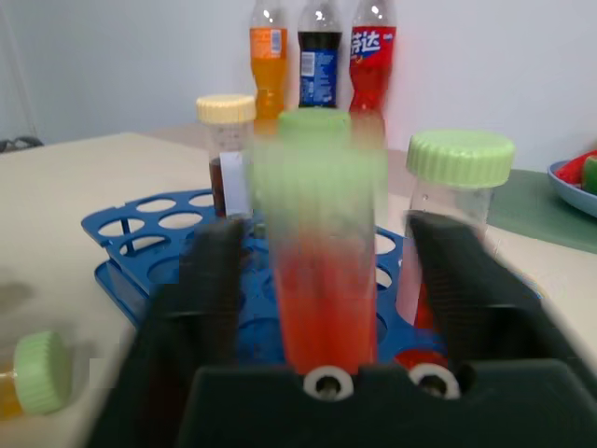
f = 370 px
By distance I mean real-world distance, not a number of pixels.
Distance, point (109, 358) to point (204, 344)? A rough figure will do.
about 14 cm
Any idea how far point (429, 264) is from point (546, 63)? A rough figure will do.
about 47 cm
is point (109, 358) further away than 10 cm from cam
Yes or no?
yes
